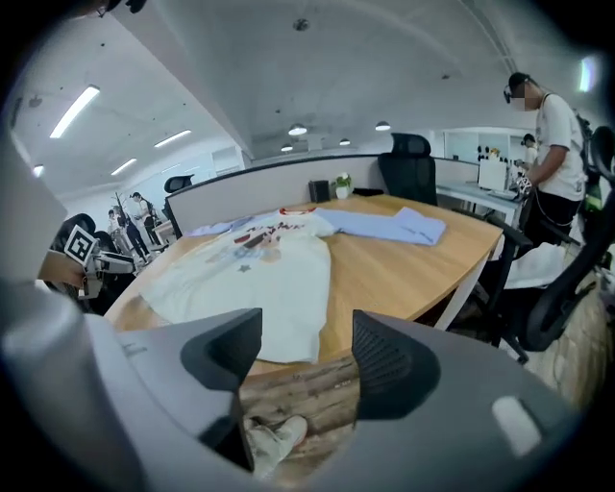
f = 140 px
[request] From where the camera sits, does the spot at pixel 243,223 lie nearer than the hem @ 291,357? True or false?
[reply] false
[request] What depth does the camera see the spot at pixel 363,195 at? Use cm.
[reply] 84.2 centimeters
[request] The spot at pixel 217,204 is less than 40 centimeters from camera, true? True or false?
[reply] false
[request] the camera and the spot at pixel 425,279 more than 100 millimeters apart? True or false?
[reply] true
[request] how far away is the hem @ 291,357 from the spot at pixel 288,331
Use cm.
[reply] 3.4 centimeters
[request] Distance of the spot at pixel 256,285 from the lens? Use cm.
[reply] 24.4 centimeters
